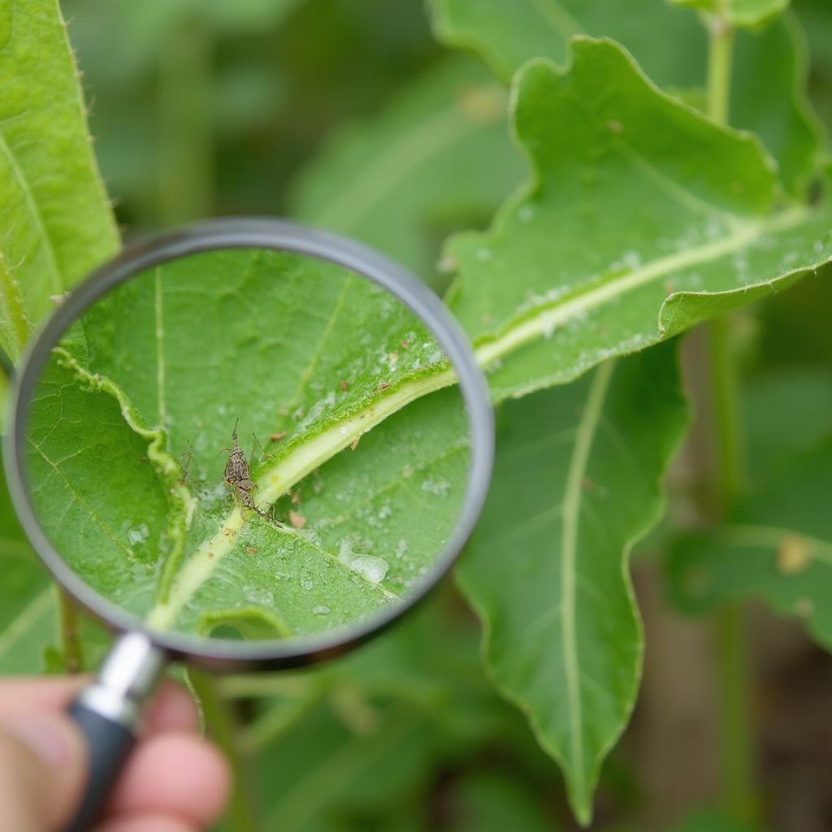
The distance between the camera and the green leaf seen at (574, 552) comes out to 28.3 centimetres.
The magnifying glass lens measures 6.6 centimetres across.
